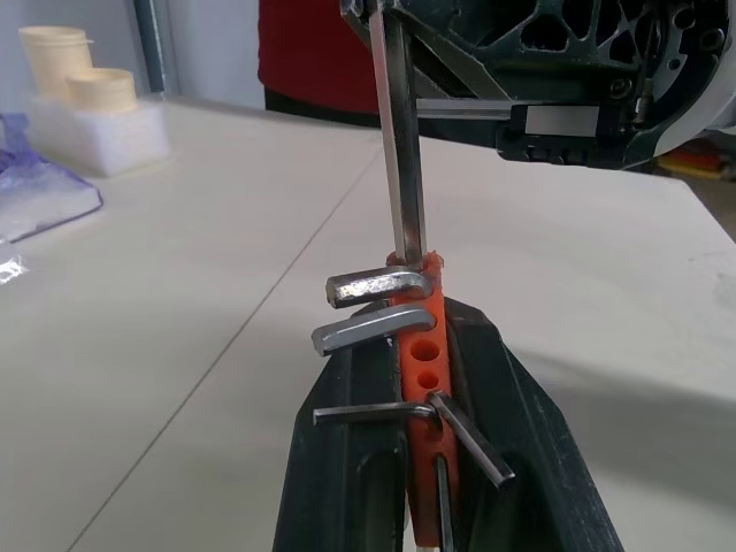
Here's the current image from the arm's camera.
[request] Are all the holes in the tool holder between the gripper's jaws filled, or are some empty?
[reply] Some are empty
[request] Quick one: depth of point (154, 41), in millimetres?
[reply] 891 mm
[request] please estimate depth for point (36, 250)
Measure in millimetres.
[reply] 337 mm
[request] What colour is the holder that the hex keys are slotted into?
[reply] The holder is orange.
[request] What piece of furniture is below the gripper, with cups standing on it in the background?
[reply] Table
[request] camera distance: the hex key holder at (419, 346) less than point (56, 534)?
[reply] Yes
